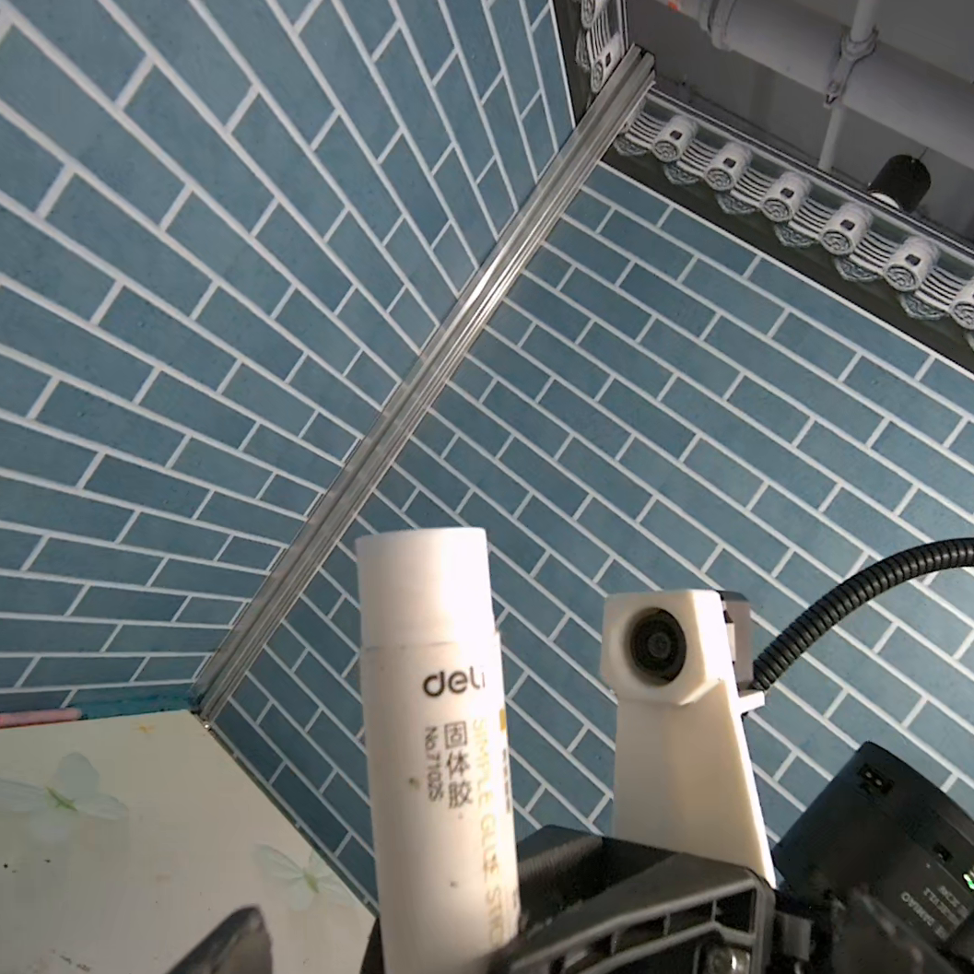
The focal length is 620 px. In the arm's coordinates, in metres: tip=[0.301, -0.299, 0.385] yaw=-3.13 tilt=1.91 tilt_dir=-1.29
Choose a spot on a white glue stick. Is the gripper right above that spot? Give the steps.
White glue stick: at (435, 733)
Going straight down, the gripper lands: below the picture
Error right in the picture ≈ -0.029 m
Error up in the picture ≈ 0.011 m
Picture right, in the arm's axes = (cos(yaw), sin(yaw)) = (cos(-3.13), sin(-3.13)) = (-1.000, -0.012)
Picture up, in the arm's axes = (-sin(yaw), cos(yaw)) = (0.012, -1.000)
Move = error right * picture right + error up * picture up = -0.029 * (-1.000, -0.012) + 0.011 * (0.012, -1.000) = (0.029, -0.011) m
Target = tip + move = (0.301, -0.299) + (0.029, -0.011) = (0.330, -0.310) m
Distance to move = sqrt(0.029^2 + (-0.011)^2) = 0.031 m
Lined up (within 0.02 m)? 0.031 >= 0.02, so no
